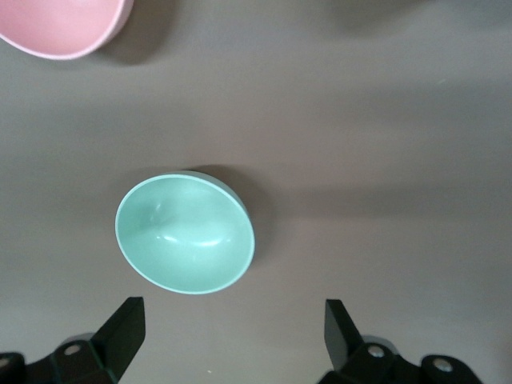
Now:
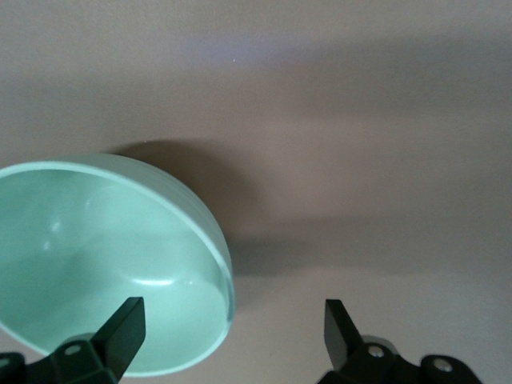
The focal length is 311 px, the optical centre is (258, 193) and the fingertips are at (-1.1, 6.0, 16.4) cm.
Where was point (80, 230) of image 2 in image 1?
[170, 207]
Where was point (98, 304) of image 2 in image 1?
[174, 254]
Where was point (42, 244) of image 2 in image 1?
[149, 217]
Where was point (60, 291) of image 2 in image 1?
[156, 245]
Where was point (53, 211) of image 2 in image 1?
[158, 198]
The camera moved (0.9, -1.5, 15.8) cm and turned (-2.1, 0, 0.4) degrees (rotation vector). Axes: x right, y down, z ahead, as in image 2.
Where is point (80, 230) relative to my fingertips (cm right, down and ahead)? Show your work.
Same point in image 1: (170, 207)
Lens distortion: small
With the camera's turn undone = (170, 207) rotated by (2.1, 0, -0.4) degrees = (170, 196)
Parallax in x = 170 - 80 = 90 px
Pixels from centre = 170 - 258 = -88 px
Depth = (focal length · move right - pixels from centre · move ahead) / parallax = (311 · 0.9 - (-88) · 15.8) / 90 = (279.9 - (-1390.4)) / 90 = 1670.3 / 90 = 18.6 cm
Right of the camera = (x - centre x) · depth / focal length = (80 - 258) · 18.6 / 311 = -10.6 cm
Down from the camera = (y - centre y) · depth / focal length = (230 - 193) · 18.6 / 311 = 2.2 cm
From the fingertips = (right, down, depth) - fingertips = (-10.6, 2.2, 18.6) - (-1.1, 6.0, 16.4) = (-9.5, -3.8, 2.2) cm
Would the fingertips close on that exact spot? no
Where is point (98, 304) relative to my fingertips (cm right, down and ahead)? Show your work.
Same point in image 1: (174, 254)
Lens distortion: small
With the camera's turn undone = (174, 254) rotated by (2.1, 0, -0.4) degrees = (175, 243)
Parallax in x = 175 - 98 = 77 px
Pixels from centre = 175 - 258 = -83 px
Depth = (focal length · move right - pixels from centre · move ahead) / parallax = (311 · 0.9 - (-83) · 15.8) / 77 = (279.9 - (-1311.4)) / 77 = 1591.3 / 77 = 20.7 cm
Right of the camera ≈ -10.8 cm
Down from the camera ≈ 7.5 cm
From the fingertips = (right, down, depth) - fingertips = (-10.8, 7.5, 20.7) - (-1.1, 6.0, 16.4) = (-9.7, 1.5, 4.3) cm
Would the fingertips close on that exact spot? no
